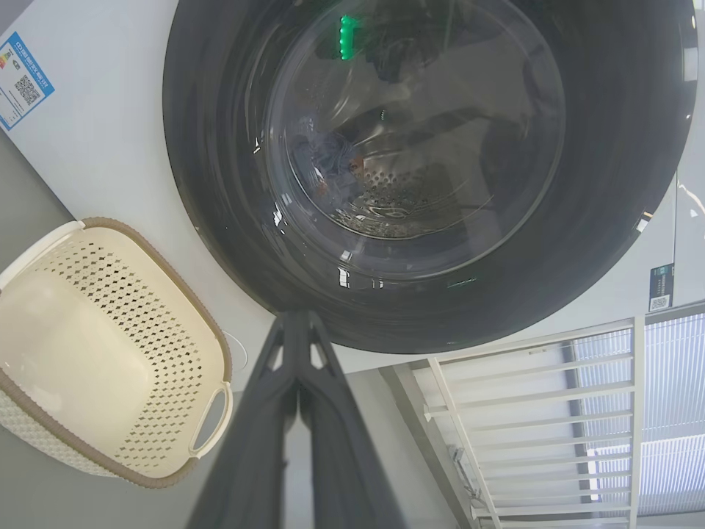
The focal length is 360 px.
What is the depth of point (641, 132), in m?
0.287
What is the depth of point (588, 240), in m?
0.344
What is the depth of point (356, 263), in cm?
45.8
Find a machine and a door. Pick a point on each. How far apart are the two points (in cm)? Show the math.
Machine: pixel (109, 131), depth ~ 42.8 cm
Door: pixel (219, 184), depth ~ 39.7 cm
Offset across the image ~ 15.9 cm
Depth offset = 42.8 - 39.7 = 3.1 cm
Total distance = sqrt(offset across the image**2 + depth offset**2) = sqrt(15.9**2 + 3.1**2) = 16.2 cm
